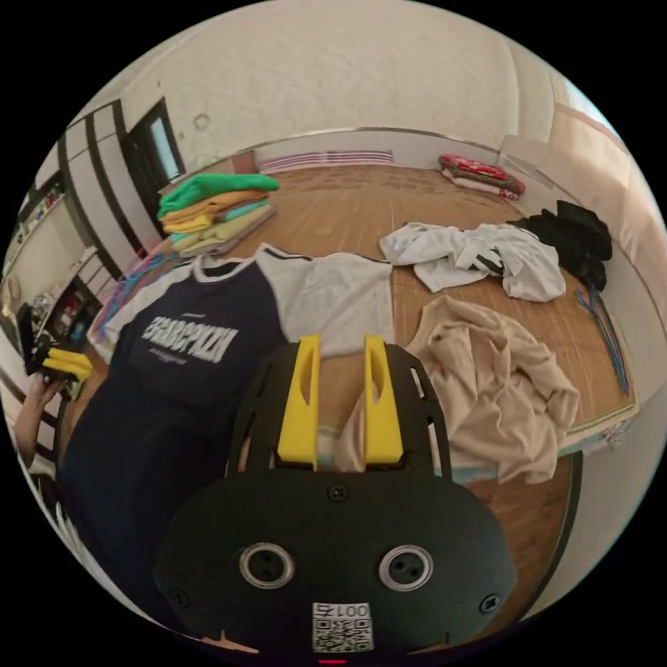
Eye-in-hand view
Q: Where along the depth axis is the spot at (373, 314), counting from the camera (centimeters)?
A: 30.7 centimetres
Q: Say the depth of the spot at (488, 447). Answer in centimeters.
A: 16.4 centimetres
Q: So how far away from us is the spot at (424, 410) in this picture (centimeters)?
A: 7.3 centimetres
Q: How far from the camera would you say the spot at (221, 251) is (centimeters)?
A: 49.2 centimetres
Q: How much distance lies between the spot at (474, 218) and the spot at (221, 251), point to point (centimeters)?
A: 91.3 centimetres
